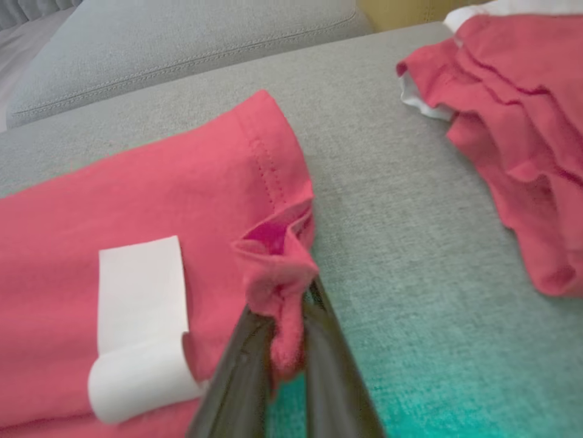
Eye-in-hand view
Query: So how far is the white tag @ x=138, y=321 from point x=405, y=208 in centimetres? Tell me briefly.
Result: Approximately 10.3 cm.
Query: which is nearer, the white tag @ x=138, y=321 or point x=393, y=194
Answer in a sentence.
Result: The white tag @ x=138, y=321 is in front.
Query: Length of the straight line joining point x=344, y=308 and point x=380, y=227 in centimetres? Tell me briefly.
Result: 3.6 cm or so.
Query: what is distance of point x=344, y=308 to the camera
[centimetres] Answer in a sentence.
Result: I'd say 9.4 cm.
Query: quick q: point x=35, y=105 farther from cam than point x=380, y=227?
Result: Yep
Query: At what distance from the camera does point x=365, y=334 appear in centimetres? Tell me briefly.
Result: Depth: 8.8 cm.
